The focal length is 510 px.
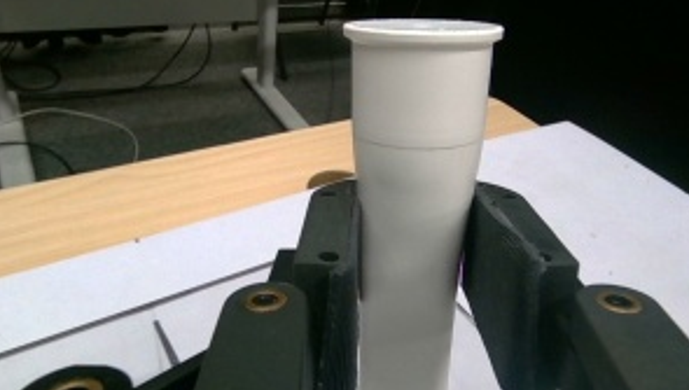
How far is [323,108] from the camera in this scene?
1732 millimetres

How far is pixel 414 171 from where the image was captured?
93 millimetres

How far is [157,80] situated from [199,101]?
0.617ft

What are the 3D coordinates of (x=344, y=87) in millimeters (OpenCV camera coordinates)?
(3, -390, 1878)

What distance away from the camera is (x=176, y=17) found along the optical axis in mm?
1546

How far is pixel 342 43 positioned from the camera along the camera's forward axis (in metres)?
2.205

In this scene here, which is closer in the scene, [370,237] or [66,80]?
[370,237]

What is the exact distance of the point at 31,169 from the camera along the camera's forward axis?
4.249 ft

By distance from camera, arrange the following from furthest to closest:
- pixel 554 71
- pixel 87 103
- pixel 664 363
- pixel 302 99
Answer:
1. pixel 302 99
2. pixel 87 103
3. pixel 554 71
4. pixel 664 363

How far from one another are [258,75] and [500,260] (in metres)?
1.717

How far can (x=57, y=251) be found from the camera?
29.7cm

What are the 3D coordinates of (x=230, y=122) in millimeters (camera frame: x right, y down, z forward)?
(-352, -223, 1614)

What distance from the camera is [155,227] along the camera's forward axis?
32.2cm

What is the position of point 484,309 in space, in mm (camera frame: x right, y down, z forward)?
(27, 22, 95)

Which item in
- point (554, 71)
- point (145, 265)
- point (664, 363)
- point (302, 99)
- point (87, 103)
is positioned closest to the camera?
point (664, 363)

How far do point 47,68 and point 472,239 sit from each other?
6.329 ft

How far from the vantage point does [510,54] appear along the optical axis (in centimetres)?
122.9

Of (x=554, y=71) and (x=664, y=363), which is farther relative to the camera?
(x=554, y=71)

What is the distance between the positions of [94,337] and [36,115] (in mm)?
1628

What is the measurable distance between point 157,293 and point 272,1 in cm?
146.4

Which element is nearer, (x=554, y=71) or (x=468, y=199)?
(x=468, y=199)

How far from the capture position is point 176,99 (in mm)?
1676

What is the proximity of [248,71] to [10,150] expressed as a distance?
30.78 inches
